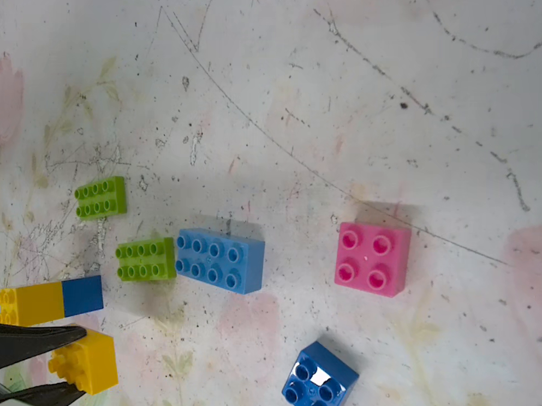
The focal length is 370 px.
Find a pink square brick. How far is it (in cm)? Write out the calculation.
Position in the image: (373, 249)
Opposite edges: (337, 256), (406, 263)
Size in the image = √((406 − 337)² + (263 − 256)²) = 69 px
Actual size ≈ 3.4 cm
Depth = focal length × actual size / size in the image = 370 × 3.4 / 69 = 18.2 cm
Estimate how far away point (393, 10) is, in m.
0.191
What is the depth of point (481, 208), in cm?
17.4
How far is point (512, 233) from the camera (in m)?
0.167
